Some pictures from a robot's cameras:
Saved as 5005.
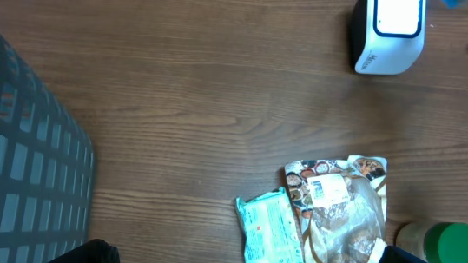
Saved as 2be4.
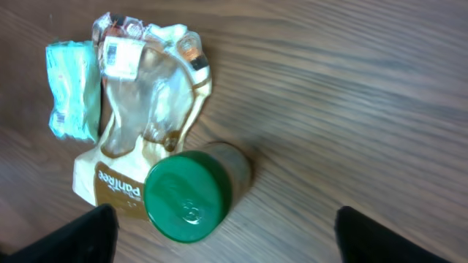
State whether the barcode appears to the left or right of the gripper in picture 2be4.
Left
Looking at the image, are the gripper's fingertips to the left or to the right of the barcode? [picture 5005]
Left
